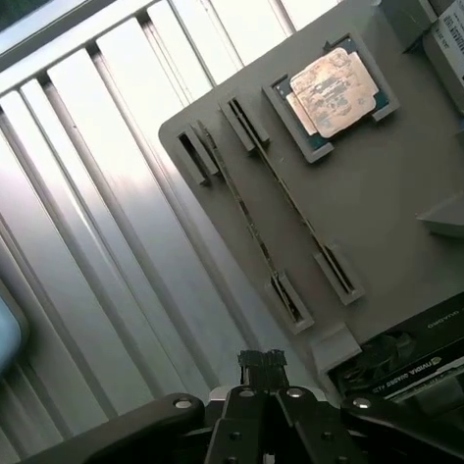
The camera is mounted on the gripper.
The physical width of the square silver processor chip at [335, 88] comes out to 4.8cm.
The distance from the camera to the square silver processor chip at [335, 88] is 23.1cm.
